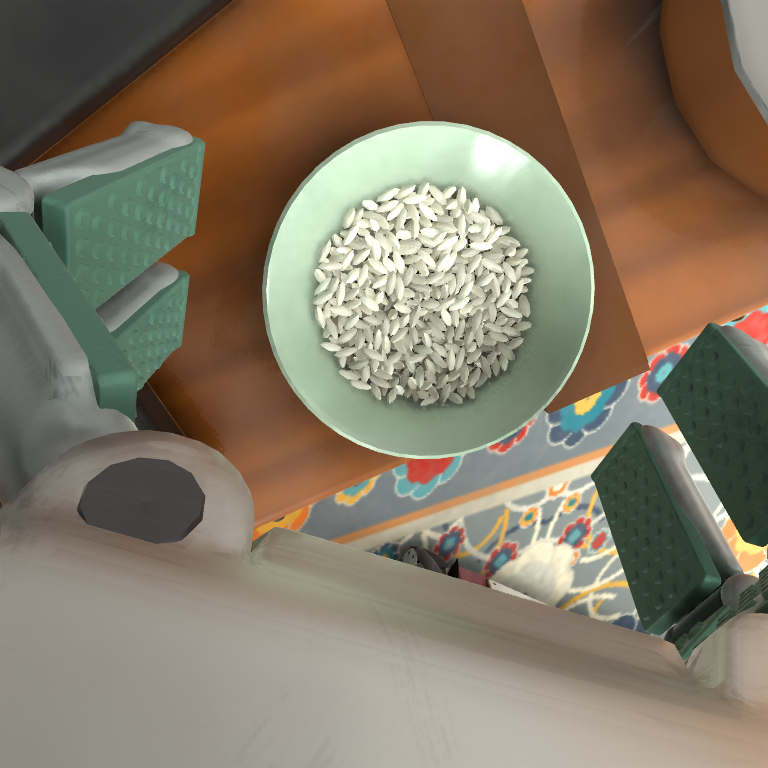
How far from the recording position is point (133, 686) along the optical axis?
0.028 meters

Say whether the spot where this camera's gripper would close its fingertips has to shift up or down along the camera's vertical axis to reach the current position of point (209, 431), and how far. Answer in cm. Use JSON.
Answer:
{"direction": "down", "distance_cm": 2.8}

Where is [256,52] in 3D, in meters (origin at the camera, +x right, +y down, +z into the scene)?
(-0.037, -0.096, 0.157)

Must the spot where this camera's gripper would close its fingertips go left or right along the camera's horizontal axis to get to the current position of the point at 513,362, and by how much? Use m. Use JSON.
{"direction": "right", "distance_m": 0.029}

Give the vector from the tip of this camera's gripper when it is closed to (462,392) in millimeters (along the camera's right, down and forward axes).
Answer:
(14, 15, 37)

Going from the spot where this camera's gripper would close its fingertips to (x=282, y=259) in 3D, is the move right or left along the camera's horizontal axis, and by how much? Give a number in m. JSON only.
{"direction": "left", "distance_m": 0.037}

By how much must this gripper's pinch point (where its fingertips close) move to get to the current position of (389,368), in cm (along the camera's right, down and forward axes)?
(-0.9, 0.7, 3.6)

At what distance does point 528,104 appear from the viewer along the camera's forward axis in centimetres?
16.2

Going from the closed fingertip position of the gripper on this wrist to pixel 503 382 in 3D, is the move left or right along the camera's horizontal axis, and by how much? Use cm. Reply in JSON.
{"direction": "right", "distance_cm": 2.6}

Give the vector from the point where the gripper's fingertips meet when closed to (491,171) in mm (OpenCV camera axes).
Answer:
(19, -46, 20)

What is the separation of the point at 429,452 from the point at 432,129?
8.6 cm

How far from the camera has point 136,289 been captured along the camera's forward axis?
0.368 ft

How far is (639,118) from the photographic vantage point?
6.48 inches

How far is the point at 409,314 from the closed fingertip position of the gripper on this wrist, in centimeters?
3.3

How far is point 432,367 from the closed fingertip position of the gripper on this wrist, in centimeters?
3.7

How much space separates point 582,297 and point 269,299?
3.35 inches

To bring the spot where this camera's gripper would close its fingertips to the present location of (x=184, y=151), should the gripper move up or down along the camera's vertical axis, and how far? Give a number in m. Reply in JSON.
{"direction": "up", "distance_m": 0.031}

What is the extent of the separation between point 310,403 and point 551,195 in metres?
0.085

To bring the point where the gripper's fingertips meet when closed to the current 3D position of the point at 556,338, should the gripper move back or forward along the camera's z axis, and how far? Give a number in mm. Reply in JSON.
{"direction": "forward", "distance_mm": 28}

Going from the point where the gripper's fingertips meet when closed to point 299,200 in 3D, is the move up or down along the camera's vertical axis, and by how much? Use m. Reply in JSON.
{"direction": "up", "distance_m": 0.035}
